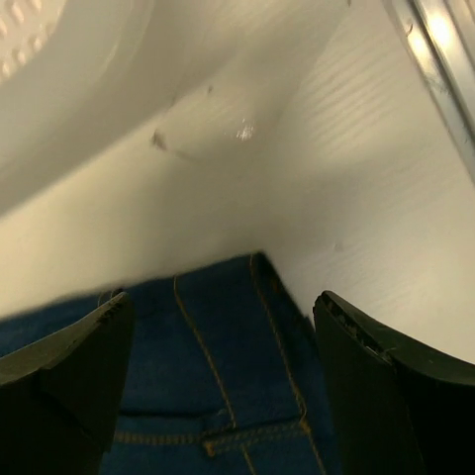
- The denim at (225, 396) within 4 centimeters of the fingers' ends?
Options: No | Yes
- No
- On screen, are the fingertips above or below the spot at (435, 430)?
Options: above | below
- above
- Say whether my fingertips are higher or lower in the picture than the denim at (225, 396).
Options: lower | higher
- higher
